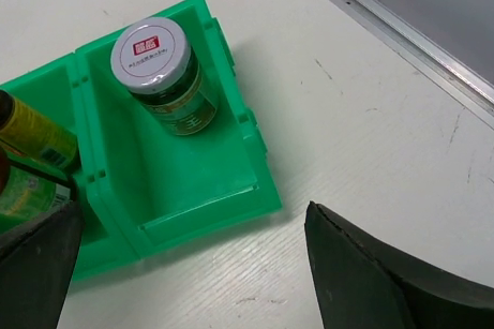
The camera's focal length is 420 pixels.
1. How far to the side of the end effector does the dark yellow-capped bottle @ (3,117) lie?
left by 15.2 centimetres
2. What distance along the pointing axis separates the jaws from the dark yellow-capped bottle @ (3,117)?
14.8 centimetres
